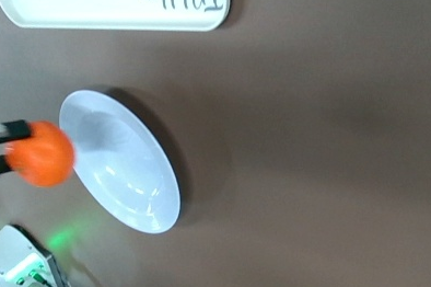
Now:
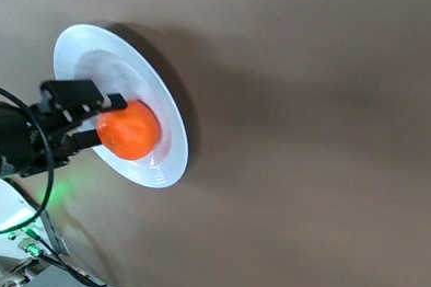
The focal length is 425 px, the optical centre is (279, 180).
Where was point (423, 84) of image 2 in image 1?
[380, 138]
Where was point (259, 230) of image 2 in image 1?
[250, 271]
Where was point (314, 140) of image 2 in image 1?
[292, 188]
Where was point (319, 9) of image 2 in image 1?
[287, 76]
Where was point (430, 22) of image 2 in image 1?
[379, 86]
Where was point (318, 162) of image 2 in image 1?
[297, 207]
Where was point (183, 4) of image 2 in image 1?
[171, 72]
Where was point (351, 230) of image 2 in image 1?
[332, 269]
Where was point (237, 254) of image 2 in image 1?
out of view
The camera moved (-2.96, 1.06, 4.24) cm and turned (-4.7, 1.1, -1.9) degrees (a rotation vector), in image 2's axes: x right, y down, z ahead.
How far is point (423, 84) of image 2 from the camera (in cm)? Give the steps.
Match in image 1: (380, 138)
Lens distortion: small
Corrected for the turn = (380, 138) rotated by (4.7, -1.1, 1.9) degrees = (374, 106)
Shift in x = 374 − 423 = -49 px
Pixels from centre = 374 − 279 = 95 px
Depth = (focal length × move right − pixels from centre × move ahead) / shift = (425 × (-2.96) − 95 × 4.24) / (-49) = (-1258 − 402.8) / (-49) = -1660.8 / (-49) = 33.9 cm
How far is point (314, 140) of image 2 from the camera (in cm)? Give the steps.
Match in image 1: (292, 188)
Lens distortion: small
Corrected for the turn = (292, 188) rotated by (4.7, -1.1, 1.9) degrees = (284, 153)
Shift in x = 284 − 314 = -30 px
Pixels from centre = 284 − 279 = 5 px
Depth = (focal length × move right − pixels from centre × move ahead) / shift = (425 × (-2.96) − 5 × 4.24) / (-30) = (-1258 − 21.2) / (-30) = -1279.2 / (-30) = 42.6 cm
